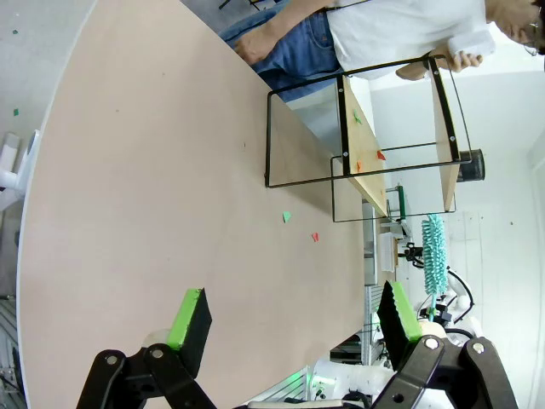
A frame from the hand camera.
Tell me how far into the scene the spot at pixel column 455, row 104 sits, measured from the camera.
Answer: Around 208.0 centimeters.
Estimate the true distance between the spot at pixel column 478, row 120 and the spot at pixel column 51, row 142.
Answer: Around 310.5 centimeters, point to point.
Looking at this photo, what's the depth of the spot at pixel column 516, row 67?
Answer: About 142.6 centimeters.
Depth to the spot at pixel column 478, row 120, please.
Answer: Looks like 235.7 centimeters.
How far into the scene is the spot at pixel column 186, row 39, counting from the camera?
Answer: Maybe 40.0 centimeters.
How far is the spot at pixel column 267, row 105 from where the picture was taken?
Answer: The spot at pixel column 267, row 105 sits about 60.5 centimeters away.
